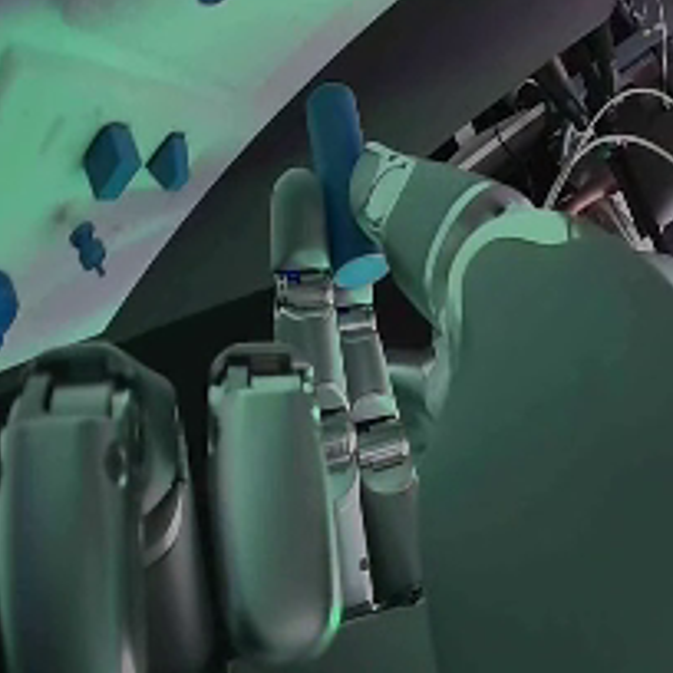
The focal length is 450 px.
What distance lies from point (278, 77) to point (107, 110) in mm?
99

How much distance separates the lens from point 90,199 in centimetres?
20.4

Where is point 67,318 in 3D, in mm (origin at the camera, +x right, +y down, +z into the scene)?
(-195, -10, 299)

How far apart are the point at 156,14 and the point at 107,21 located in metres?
0.018

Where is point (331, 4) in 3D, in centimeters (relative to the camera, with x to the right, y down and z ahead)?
(-0.8, -13.1, 20.0)

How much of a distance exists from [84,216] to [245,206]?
17.7cm

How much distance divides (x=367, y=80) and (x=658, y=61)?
50.72 inches

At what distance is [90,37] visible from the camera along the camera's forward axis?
13.2 centimetres

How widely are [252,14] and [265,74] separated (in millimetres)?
49

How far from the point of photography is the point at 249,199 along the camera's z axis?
1.211 feet

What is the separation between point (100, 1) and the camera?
12.2 centimetres

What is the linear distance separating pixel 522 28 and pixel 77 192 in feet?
1.302

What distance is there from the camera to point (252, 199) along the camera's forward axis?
37.3 cm

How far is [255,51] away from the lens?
198 millimetres

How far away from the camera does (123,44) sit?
5.66 inches

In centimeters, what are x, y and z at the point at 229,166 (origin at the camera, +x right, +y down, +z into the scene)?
(-7.4, -8.9, 29.1)

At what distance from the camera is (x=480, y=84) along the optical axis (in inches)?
18.10

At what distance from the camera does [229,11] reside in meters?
0.162
